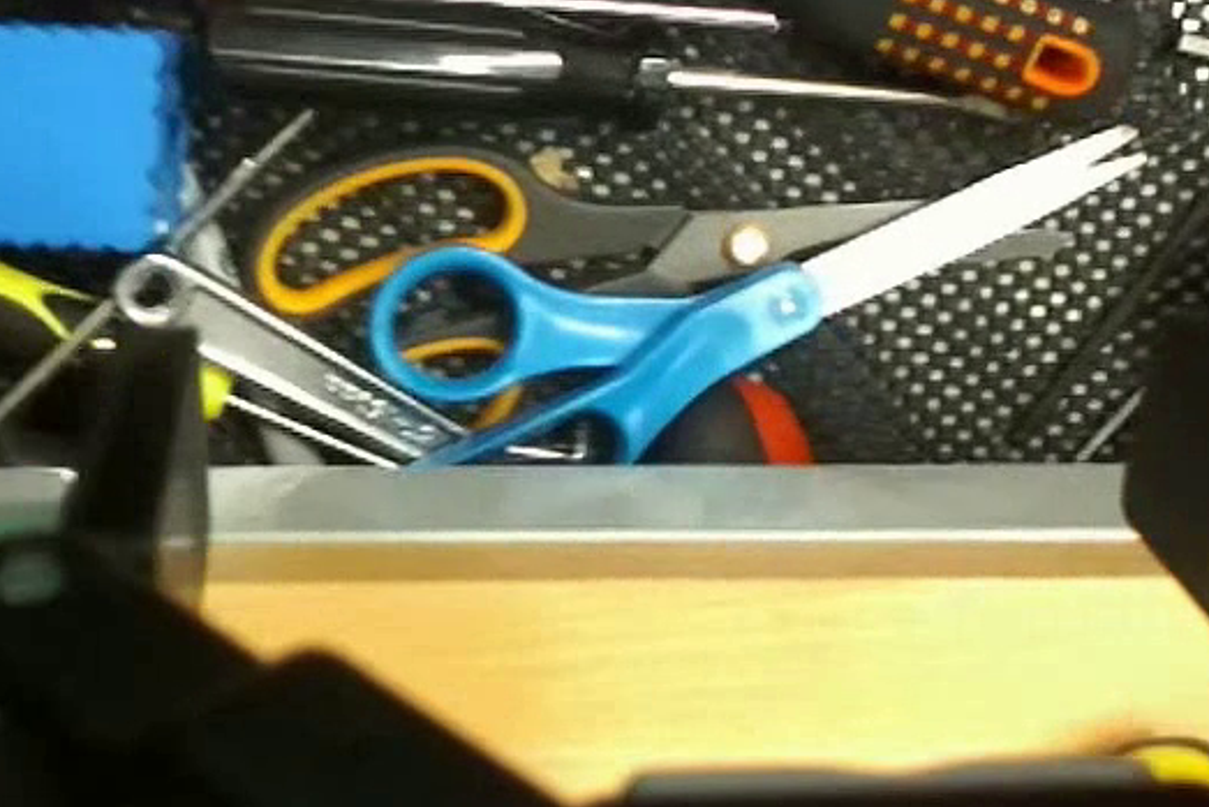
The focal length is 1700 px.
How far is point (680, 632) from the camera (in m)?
0.362
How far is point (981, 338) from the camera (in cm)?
45.5
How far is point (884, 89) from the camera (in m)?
0.428
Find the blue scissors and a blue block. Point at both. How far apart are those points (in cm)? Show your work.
Blue scissors: pixel (671, 345), depth ≈ 42.3 cm
Blue block: pixel (24, 114), depth ≈ 38.9 cm
Difference in the image plane ≈ 16.2 cm
Depth difference = 42.3 − 38.9 = 3.4 cm
Total distance = √(difference in the image plane² + depth difference²) = √(16.2² + 3.4²) = 16.6 cm
